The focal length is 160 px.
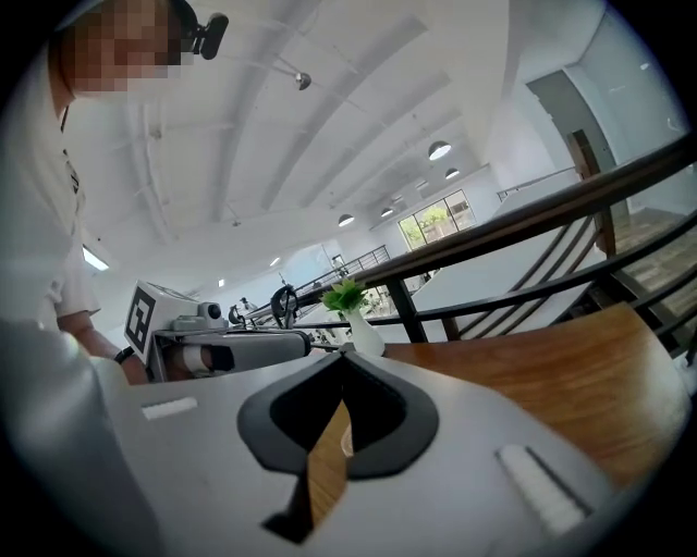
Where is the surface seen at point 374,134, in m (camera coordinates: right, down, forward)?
(0.750, -3.656, 3.494)

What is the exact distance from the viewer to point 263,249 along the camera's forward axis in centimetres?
498.8

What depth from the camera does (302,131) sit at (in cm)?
276.4

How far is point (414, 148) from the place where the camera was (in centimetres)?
432.6

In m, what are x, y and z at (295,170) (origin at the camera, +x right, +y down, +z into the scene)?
(-1.312, -2.763, 3.840)

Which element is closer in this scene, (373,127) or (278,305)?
(278,305)

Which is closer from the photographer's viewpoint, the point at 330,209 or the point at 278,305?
the point at 278,305

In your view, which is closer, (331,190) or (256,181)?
(256,181)

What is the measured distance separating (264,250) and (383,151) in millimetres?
4875

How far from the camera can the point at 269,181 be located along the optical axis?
384.8cm

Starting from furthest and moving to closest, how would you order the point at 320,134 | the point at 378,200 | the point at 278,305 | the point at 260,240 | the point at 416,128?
the point at 378,200
the point at 260,240
the point at 416,128
the point at 320,134
the point at 278,305

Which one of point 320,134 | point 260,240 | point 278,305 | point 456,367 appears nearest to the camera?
point 456,367

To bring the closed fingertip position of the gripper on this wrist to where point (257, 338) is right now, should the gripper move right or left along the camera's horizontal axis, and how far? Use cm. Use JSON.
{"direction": "left", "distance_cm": 6.2}

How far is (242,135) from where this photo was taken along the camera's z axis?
1.909 m

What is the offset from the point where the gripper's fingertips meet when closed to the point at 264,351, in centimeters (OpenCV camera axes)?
(-5.6, 0.7, 0.7)

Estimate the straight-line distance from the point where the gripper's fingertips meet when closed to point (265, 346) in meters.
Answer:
0.055

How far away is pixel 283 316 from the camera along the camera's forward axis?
37.11 inches

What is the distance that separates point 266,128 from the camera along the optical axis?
2.296m

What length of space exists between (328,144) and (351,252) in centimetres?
370.1

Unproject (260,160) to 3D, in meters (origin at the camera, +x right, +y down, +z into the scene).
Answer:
(-1.879, -2.544, 3.000)

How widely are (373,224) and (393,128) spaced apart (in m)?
3.549

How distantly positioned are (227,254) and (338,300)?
17.449 feet

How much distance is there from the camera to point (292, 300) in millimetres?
1017

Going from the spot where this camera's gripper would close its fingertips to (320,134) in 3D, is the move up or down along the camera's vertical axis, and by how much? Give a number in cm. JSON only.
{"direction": "up", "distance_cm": 318.3}

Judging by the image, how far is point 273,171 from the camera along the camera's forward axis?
11.750ft

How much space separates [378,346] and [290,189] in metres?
5.245

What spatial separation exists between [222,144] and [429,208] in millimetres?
6735
